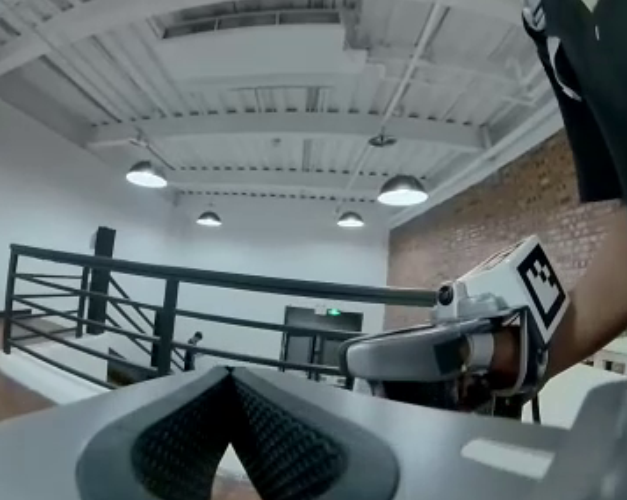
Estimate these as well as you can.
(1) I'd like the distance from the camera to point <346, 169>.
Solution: approximately 471 cm
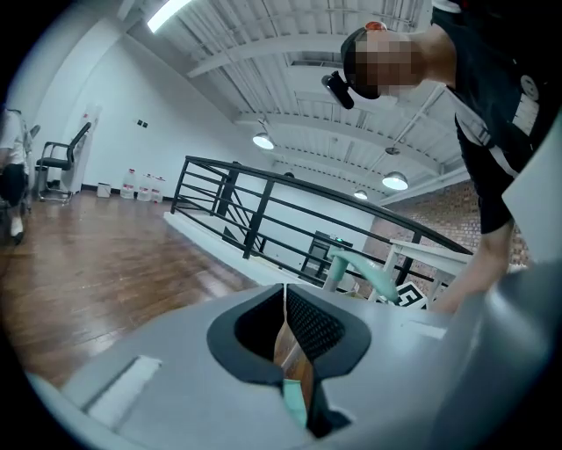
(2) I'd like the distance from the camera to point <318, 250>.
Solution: approximately 630 cm
